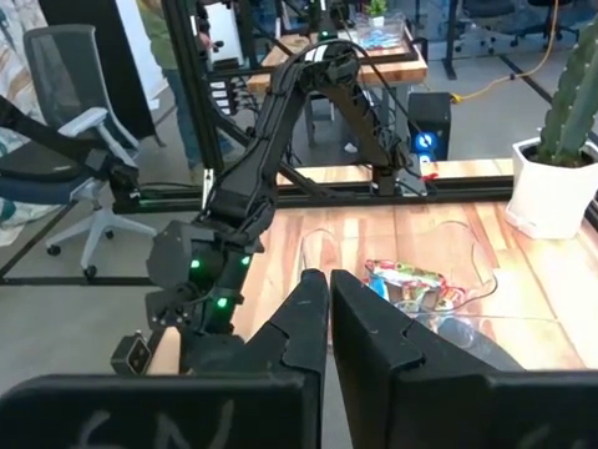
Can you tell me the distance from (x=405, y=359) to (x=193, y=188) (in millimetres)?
971

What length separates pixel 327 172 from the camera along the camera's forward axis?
99.5 centimetres

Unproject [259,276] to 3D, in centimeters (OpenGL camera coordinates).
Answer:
(-7.1, -9.3, -73.3)

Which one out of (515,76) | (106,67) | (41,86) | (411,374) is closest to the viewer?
(411,374)

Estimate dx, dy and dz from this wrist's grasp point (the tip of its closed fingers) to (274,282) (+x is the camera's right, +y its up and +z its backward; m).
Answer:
(-0.053, -0.084, -0.604)

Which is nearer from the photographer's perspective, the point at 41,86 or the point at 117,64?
the point at 41,86

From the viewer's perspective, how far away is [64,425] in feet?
0.111

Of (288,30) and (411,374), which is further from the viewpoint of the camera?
(288,30)

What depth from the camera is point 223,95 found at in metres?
1.896

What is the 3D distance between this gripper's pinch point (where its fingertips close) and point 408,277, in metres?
0.562

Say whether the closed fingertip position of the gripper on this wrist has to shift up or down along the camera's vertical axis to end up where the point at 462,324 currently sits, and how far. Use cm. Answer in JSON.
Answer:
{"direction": "down", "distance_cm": 12.7}

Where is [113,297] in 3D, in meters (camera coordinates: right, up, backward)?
(-0.900, -0.354, -1.965)

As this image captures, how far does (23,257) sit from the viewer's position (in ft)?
7.659

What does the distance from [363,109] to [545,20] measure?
477.0 cm

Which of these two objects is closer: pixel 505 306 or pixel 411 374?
pixel 411 374

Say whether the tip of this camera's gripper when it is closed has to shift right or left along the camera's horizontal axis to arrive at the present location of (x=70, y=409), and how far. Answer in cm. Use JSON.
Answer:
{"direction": "left", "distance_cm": 2.9}

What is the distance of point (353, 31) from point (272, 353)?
2.446m

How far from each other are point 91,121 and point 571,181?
1.821 meters

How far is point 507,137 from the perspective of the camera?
2.830 meters

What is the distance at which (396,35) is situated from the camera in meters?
2.058

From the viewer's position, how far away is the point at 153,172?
2.992m

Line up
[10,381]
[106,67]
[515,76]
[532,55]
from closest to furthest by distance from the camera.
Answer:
[10,381]
[106,67]
[515,76]
[532,55]

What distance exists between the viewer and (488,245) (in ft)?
2.388

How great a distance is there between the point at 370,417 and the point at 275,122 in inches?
19.11

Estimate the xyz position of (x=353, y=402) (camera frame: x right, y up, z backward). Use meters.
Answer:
(0.011, -0.036, -0.082)

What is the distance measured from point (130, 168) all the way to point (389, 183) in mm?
586

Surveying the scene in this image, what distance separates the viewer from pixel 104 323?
5.982ft
